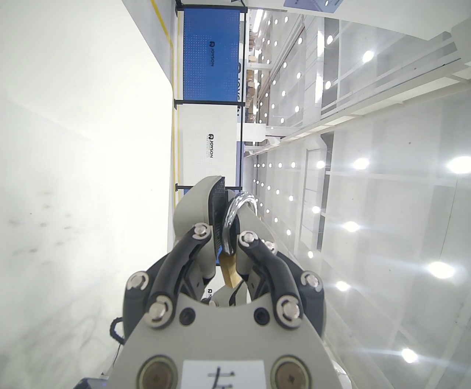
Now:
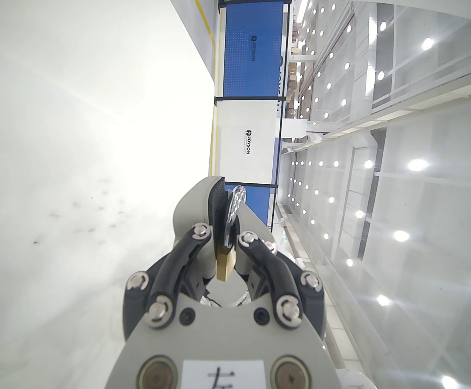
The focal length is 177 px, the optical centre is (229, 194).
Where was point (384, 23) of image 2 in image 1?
[330, 37]
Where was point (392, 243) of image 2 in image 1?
[345, 234]
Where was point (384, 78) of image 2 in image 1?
[330, 87]
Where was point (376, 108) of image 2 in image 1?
[324, 114]
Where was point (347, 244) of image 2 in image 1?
[307, 238]
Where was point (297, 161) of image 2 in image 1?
[258, 163]
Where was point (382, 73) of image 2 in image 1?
[329, 82]
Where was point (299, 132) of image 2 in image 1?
[259, 136]
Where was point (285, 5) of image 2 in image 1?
[242, 14]
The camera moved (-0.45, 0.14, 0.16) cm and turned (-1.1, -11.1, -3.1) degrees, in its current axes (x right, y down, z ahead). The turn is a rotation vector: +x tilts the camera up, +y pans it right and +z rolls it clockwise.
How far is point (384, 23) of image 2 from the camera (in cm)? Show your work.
Match in image 1: (330, 37)
Lens distortion: too large to triangulate
Estimated depth ≈ 418.6 cm
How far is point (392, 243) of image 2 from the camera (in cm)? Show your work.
Match in image 1: (345, 234)
Lens distortion: too large to triangulate
Estimated depth ≈ 504.2 cm
